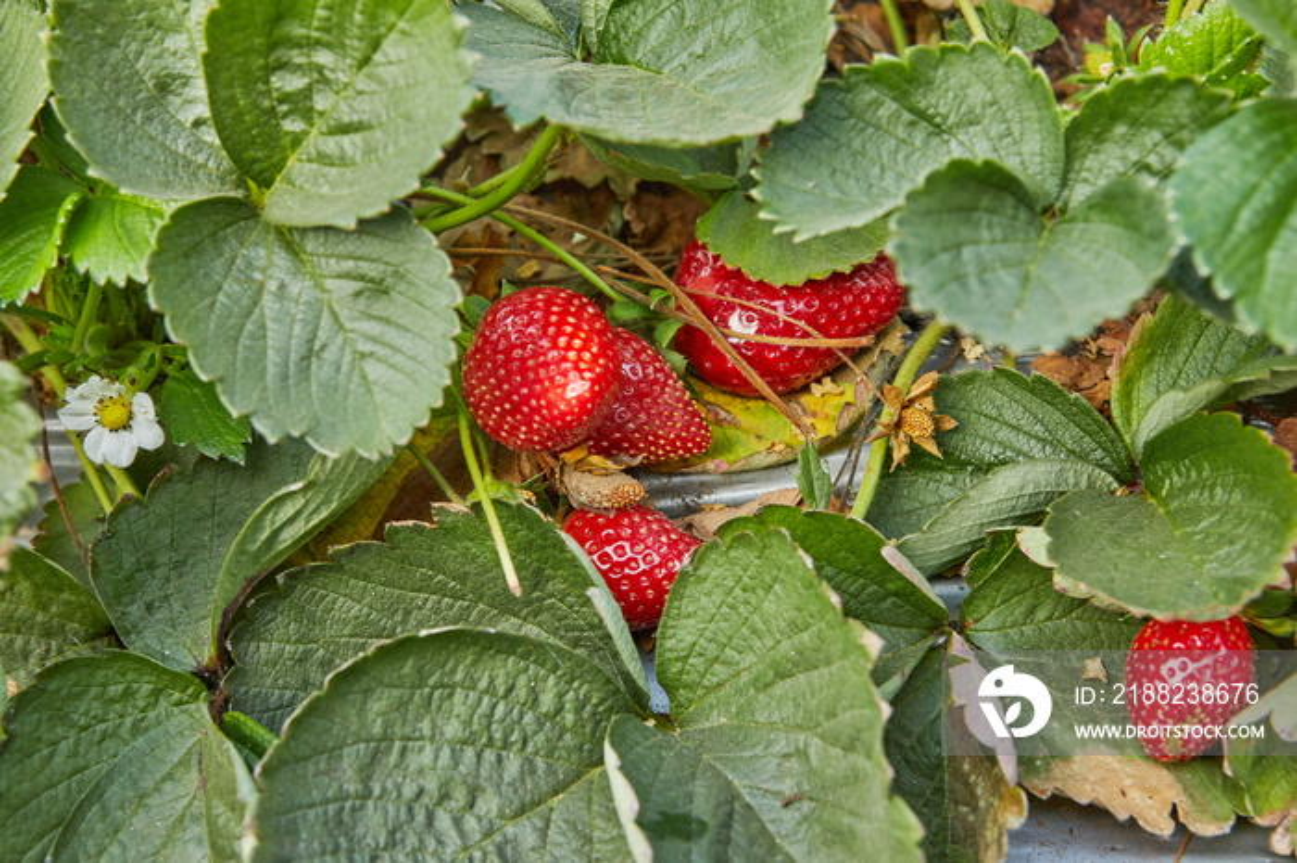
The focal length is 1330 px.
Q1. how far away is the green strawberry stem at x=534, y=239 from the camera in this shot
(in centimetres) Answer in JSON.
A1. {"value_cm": 30.1}

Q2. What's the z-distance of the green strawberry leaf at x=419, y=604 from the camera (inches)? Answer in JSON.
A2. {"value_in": 10.4}

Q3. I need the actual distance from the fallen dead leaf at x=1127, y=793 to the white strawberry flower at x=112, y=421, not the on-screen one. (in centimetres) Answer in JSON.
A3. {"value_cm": 21.7}

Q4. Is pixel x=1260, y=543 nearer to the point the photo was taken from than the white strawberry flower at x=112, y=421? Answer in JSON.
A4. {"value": true}

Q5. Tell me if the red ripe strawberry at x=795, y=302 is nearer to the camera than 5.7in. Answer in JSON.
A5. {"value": false}

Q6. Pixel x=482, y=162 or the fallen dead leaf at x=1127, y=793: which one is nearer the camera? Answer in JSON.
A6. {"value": "fallen dead leaf at x=1127, y=793"}

